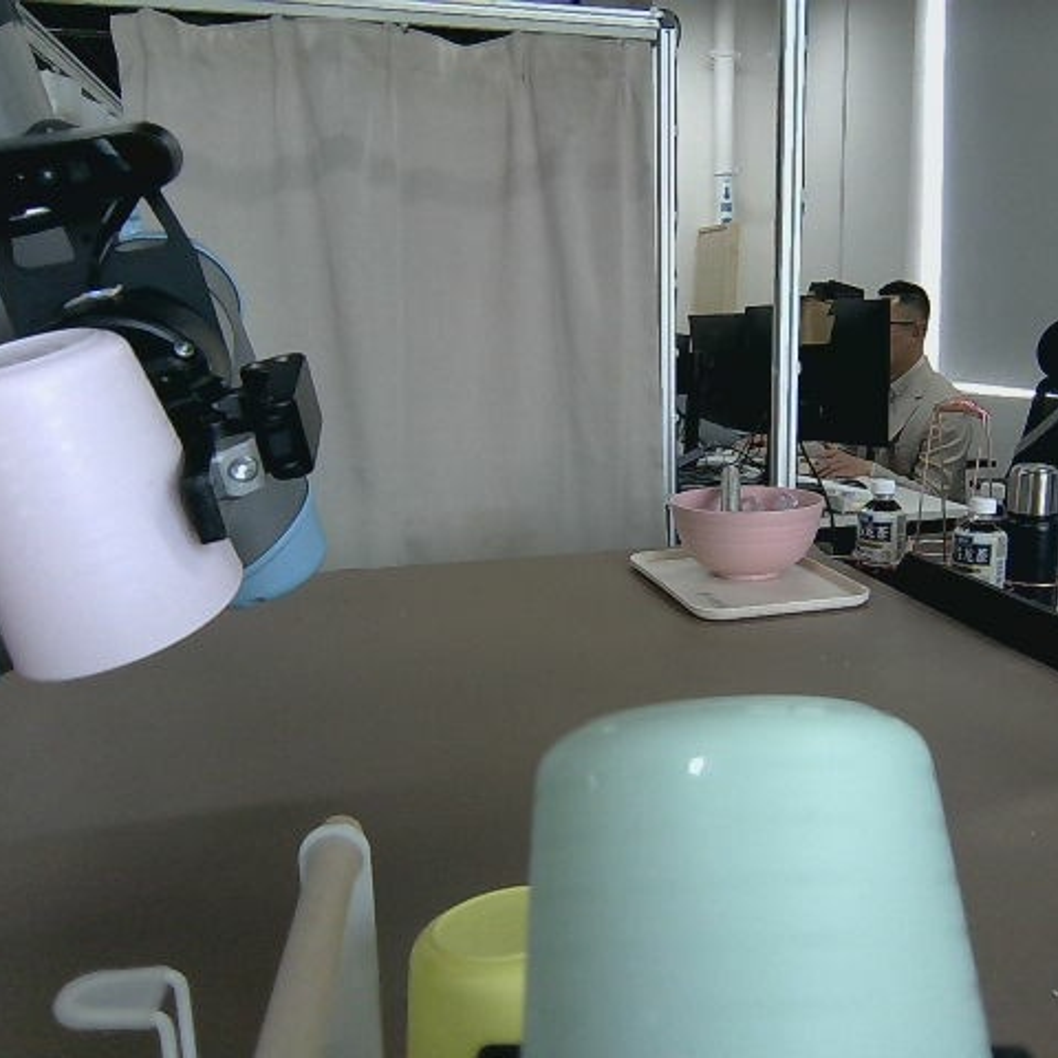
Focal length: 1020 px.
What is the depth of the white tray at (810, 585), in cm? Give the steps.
Actual size ≈ 25.5 cm
Edge pixels: (654, 581), (867, 596)
Apparent size = √((867 − 654)² + (596 − 581)²) = 214 px
Depth = focal length × actual size / apparent size = 1020 × 25.5 / 214 = 121.5 cm
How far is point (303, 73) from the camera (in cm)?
178.9
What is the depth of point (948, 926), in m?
0.117
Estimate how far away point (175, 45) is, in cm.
172.5
